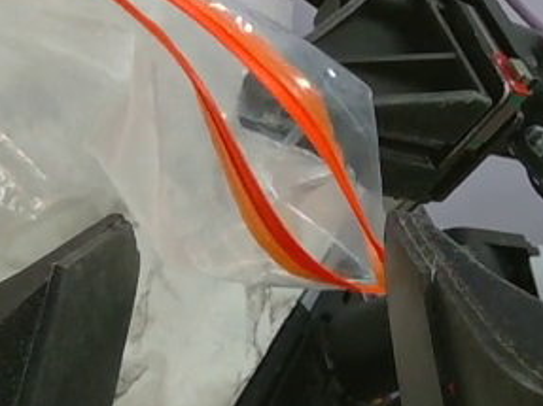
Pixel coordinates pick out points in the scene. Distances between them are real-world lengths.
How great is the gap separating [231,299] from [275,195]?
0.293 m

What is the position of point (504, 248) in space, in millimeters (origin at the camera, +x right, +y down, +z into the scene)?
(141, 27, 449)

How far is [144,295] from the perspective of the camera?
0.398 m

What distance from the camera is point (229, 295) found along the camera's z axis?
0.459 meters

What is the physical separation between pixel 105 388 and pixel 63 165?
0.904 ft

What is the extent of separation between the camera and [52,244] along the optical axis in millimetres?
356

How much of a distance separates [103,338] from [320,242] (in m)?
0.071

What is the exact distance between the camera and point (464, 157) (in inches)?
10.26

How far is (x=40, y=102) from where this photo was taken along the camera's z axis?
385mm

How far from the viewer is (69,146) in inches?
15.34

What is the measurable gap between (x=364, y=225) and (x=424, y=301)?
0.246 ft

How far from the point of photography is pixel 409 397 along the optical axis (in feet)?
0.400

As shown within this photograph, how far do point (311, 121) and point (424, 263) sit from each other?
61 mm

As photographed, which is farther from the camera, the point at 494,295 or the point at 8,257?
the point at 8,257

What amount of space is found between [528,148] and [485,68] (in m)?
0.066

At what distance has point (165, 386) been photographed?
0.384 metres

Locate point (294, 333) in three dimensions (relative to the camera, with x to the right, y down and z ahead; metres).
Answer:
(0.015, 0.085, 0.499)

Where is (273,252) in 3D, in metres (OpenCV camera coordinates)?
(0.001, 0.011, 0.172)

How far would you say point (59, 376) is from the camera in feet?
0.328
